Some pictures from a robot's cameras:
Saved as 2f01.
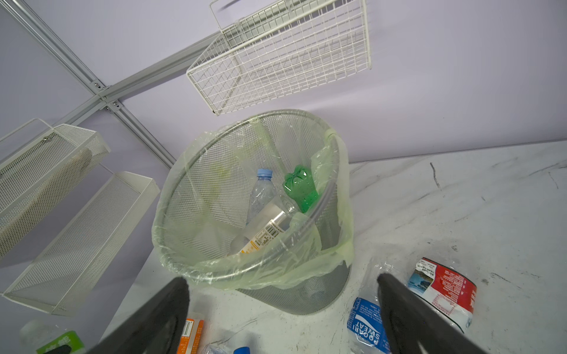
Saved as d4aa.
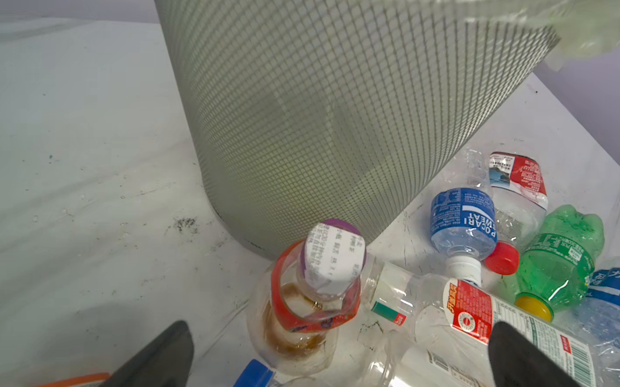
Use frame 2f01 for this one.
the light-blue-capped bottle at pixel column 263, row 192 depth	0.430 meters.
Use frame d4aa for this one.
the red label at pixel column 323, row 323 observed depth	0.177 meters.
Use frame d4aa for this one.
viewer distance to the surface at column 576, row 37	0.102 meters.
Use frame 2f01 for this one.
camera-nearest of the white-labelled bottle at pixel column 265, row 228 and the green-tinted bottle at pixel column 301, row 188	The white-labelled bottle.
